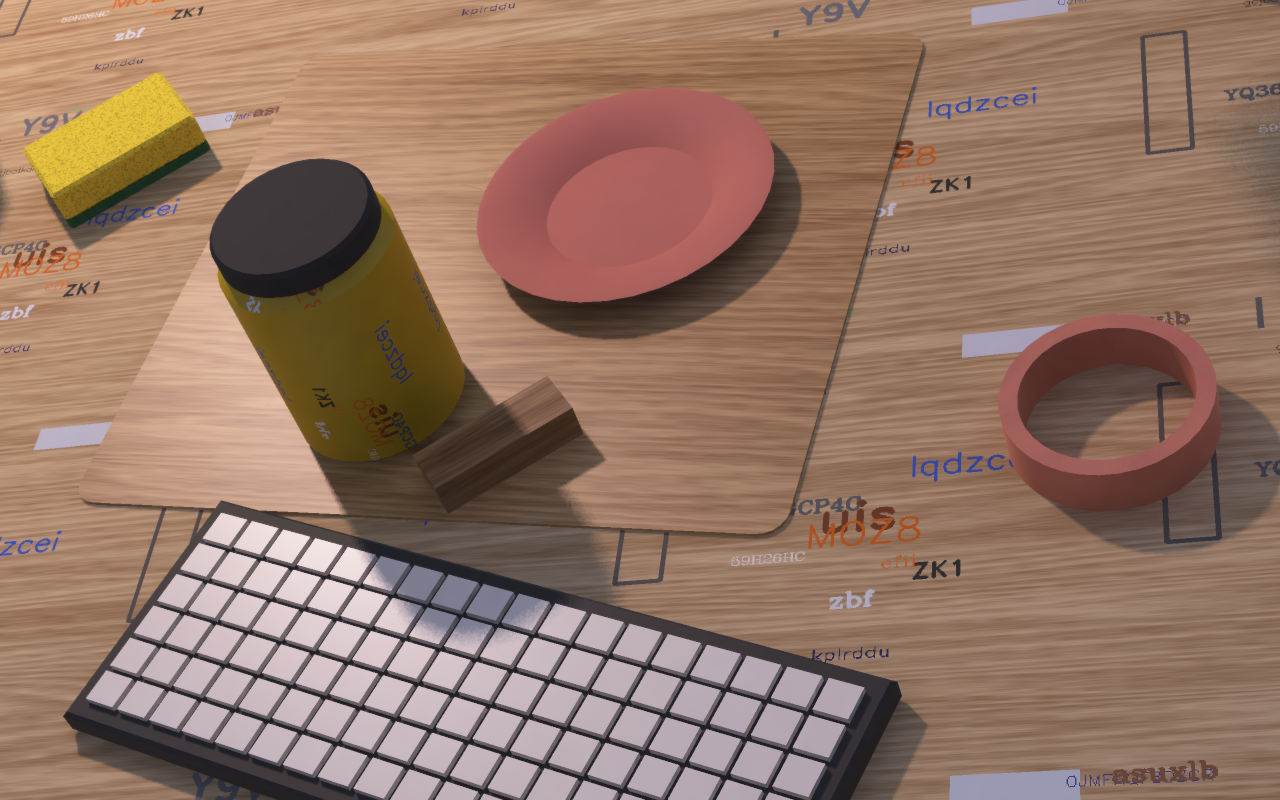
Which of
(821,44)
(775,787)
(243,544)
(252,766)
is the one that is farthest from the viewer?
(821,44)

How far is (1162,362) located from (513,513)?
0.300 meters

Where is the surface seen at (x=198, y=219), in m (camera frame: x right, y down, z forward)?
(-0.245, -0.100, 1.280)

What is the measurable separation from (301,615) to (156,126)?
1.274 feet

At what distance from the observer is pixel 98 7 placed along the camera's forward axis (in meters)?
1.456

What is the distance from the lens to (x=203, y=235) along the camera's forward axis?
1269 mm

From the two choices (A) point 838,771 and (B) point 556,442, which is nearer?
(A) point 838,771

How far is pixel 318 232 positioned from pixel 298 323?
0.137 ft

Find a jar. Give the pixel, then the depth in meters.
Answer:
[337,309], 1.034 meters

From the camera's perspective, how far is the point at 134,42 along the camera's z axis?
1418mm

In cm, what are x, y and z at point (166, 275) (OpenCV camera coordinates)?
(-25.7, -6.8, 125.4)

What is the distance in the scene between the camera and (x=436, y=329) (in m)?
1.092

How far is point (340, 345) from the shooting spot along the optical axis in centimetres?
104.8

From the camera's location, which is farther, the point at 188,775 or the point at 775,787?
the point at 188,775

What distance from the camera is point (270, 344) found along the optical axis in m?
1.054

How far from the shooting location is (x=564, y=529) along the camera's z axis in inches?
41.36

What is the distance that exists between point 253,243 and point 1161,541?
0.420 m

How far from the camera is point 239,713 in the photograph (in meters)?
1.009
